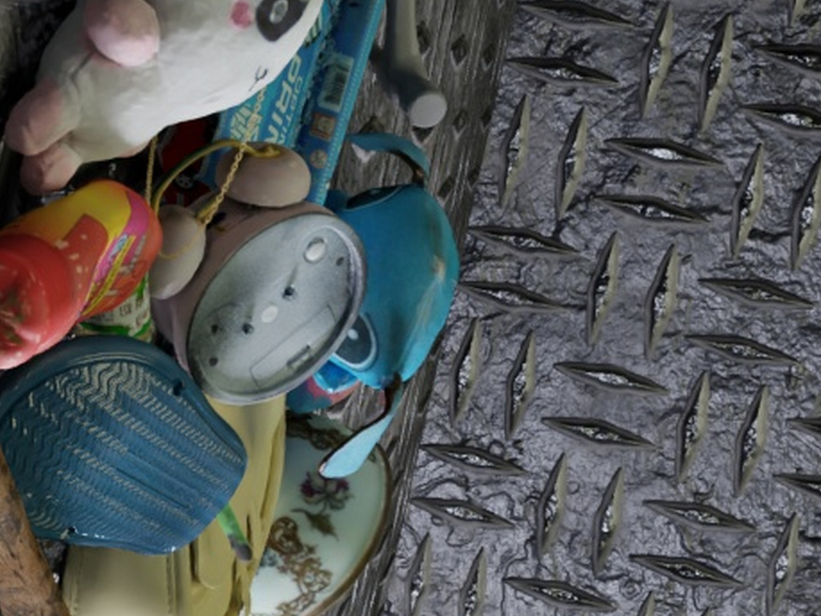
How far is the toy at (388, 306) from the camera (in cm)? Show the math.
Opposite edges: (408, 138), (332, 480)
True size: about 22.2 cm
Size in the image = sqrt((408 - 332)^2 + (480 - 138)^2) = 350 px
Focal length: about 1640 px
Distance from the camera = focal length * true size / size in the image = 1640 * 22.2 / 350 = 104.0 cm
